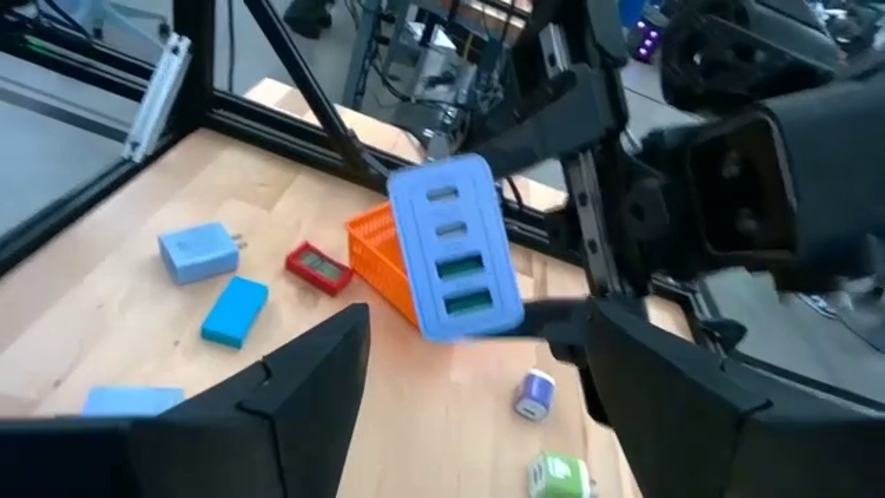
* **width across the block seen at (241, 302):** 3.7 cm
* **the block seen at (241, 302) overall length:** 6.2 cm
